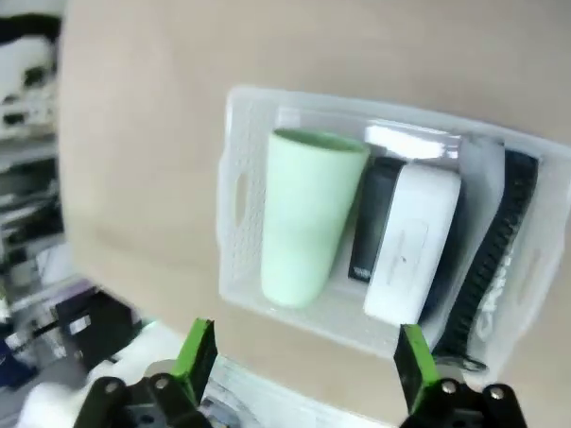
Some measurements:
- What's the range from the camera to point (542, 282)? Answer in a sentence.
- Looking through the camera, point (542, 282) is about 25.3 centimeters away.
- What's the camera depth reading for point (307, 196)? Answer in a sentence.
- In camera coordinates, point (307, 196) has a depth of 27.6 centimeters.
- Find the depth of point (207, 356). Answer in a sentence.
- From where the picture was taken, point (207, 356) is about 12.1 centimeters away.
